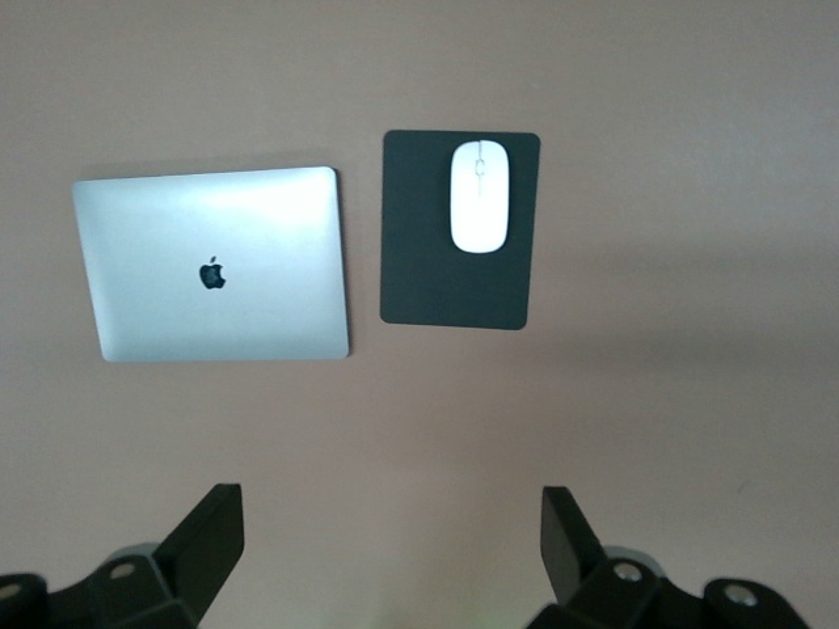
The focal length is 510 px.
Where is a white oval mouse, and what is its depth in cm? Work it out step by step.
Position in the image: (480, 197)
Endpoints: (479, 140), (479, 253)
Span in the image = 253 − 140 = 113 px
Actual span ≈ 11.4 cm
Depth = focal length × actual span ÷ span in the image = 510 × 11.4 ÷ 113 = 51.5 cm
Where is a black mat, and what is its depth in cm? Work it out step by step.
Position in the image: (452, 283)
Endpoints: (457, 327), (462, 132)
Span in the image = √((462 − 457)² + (327 − 132)²) = 195 px
Actual span ≈ 21.0 cm
Depth = focal length × actual span ÷ span in the image = 510 × 21.0 ÷ 195 = 54.9 cm
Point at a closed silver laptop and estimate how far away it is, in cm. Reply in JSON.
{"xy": [209, 261], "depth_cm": 57.8}
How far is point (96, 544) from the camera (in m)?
0.68
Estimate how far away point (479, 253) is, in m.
0.56
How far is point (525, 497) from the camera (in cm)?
61.2
